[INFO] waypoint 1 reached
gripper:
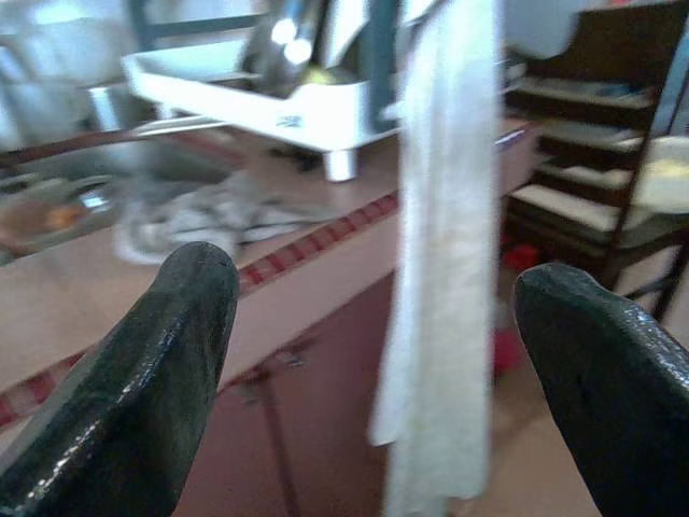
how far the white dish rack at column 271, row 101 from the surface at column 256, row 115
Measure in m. 0.032 m
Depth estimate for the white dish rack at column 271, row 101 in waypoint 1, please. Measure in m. 0.438 m
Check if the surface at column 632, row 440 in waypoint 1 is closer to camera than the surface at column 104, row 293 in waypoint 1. yes
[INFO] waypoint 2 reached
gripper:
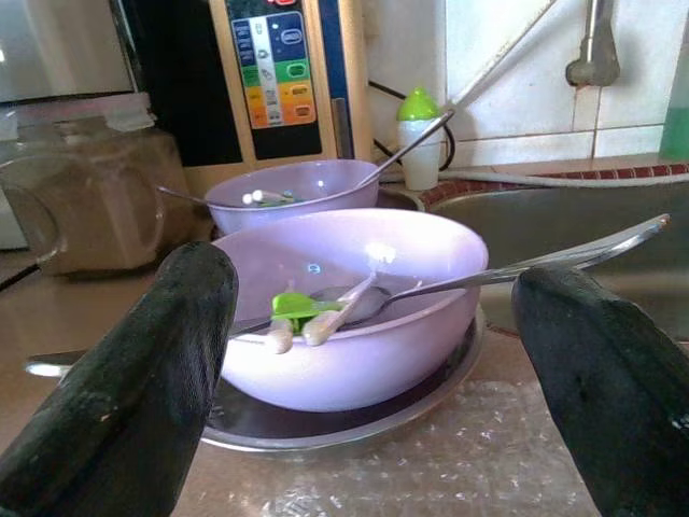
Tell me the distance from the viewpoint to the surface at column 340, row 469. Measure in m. 0.175 m
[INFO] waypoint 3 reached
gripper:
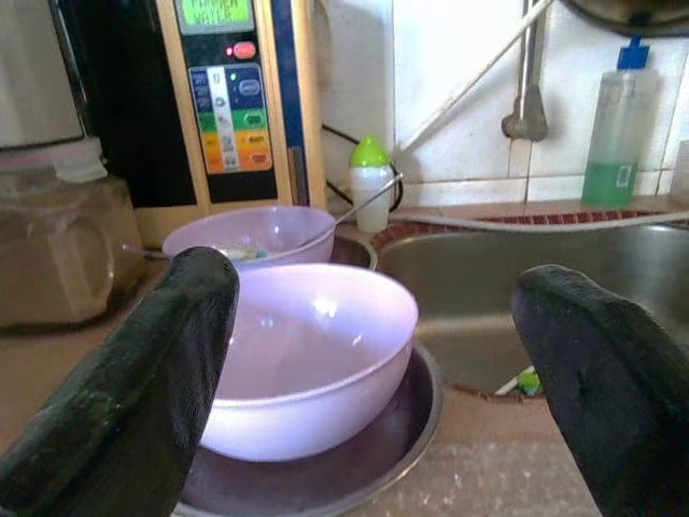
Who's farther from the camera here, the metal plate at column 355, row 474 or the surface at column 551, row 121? the surface at column 551, row 121
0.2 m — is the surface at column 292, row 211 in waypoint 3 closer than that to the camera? no
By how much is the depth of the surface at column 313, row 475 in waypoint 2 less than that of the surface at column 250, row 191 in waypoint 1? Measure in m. 0.230 m
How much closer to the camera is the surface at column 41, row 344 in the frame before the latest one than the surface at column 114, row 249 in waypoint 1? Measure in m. 0.084 m
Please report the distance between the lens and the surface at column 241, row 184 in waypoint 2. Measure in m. 0.398 m
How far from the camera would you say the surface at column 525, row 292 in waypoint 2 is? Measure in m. 0.097 m
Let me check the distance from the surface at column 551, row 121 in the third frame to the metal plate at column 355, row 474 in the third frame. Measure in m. 0.567 m
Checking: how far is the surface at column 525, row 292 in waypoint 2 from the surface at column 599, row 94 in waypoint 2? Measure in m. 0.579 m
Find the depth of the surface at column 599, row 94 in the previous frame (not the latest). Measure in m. 0.553 m
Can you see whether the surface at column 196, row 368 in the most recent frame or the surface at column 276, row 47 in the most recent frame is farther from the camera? the surface at column 276, row 47 in the most recent frame
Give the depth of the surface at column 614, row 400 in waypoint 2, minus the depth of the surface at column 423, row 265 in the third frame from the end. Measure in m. -0.372 m
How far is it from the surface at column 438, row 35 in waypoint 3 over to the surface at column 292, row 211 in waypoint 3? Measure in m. 0.322 m
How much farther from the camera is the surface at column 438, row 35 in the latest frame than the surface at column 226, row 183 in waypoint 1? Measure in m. 0.122 m
